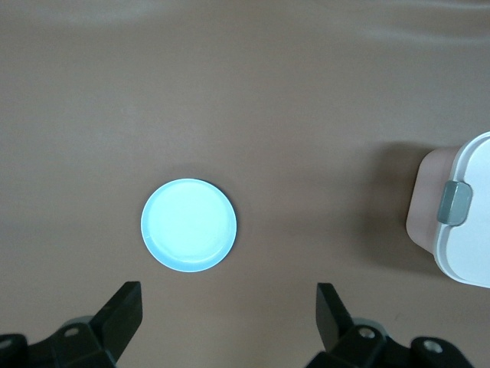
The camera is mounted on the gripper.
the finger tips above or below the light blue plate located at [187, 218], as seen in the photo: Below.
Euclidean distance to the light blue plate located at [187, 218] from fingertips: 441 mm.
